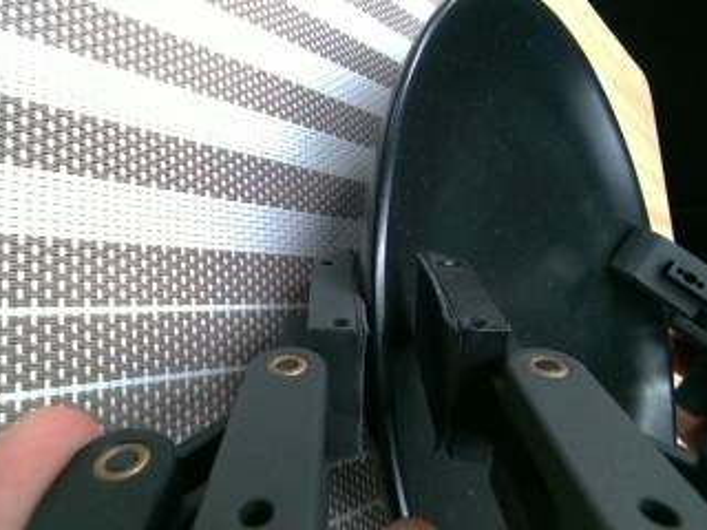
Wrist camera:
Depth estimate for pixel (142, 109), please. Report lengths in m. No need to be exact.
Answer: 0.09 m
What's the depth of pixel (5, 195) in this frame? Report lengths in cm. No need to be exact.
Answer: 7 cm
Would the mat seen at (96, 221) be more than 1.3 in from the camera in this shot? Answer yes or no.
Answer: yes
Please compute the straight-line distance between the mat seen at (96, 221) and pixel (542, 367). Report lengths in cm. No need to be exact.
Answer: 8 cm
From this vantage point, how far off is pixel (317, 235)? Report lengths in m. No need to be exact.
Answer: 0.12 m
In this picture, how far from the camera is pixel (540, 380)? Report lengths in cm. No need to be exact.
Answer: 7 cm
